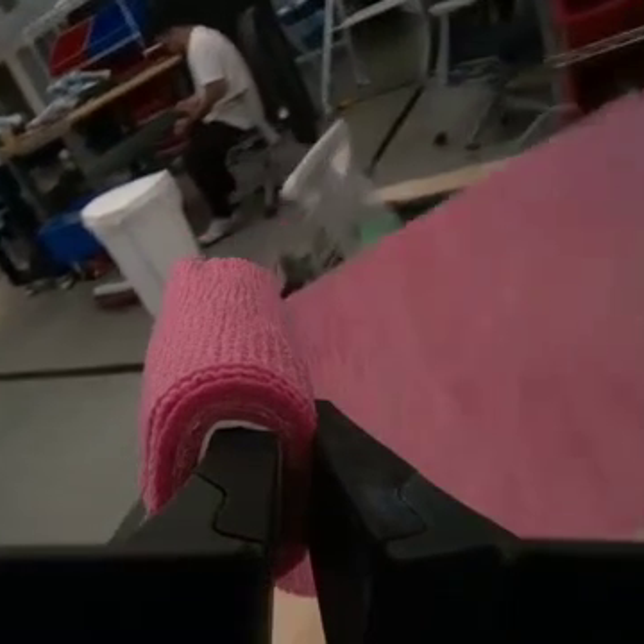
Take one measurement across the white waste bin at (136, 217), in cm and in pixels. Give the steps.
True size ≈ 37.9 cm
Edges: (117, 263), (183, 214)
Size in the image = √((183 - 117)² + (263 - 214)²) = 82 px
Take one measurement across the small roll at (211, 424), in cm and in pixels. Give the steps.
True size ≈ 2.7 cm
Edges: (141, 423), (313, 427)
Size in the image = √((313 - 141)² + (427 - 423)²) = 172 px
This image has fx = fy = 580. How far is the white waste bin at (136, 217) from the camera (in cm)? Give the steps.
Distance = focal length · true size / size in the image = 580 · 37.9 / 82 = 268.1 cm
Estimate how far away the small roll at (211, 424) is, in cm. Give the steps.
Distance = focal length · true size / size in the image = 580 · 2.7 / 172 = 9.1 cm
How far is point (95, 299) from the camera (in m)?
3.338
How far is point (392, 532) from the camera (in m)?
0.061
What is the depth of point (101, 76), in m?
3.690
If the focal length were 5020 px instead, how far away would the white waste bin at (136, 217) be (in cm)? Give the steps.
Distance = focal length · true size / size in the image = 5020 · 37.9 / 82 = 2320.2 cm
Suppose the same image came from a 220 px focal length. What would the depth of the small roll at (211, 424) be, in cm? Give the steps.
Distance = focal length · true size / size in the image = 220 · 2.7 / 172 = 3.5 cm
